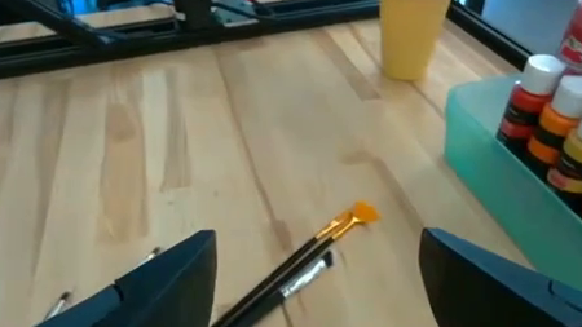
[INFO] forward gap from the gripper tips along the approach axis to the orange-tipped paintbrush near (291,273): 17 centimeters
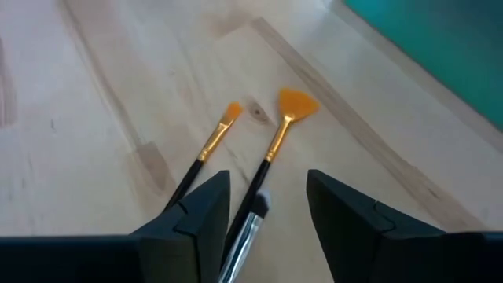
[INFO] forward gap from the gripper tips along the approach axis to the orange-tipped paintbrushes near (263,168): 3 centimeters
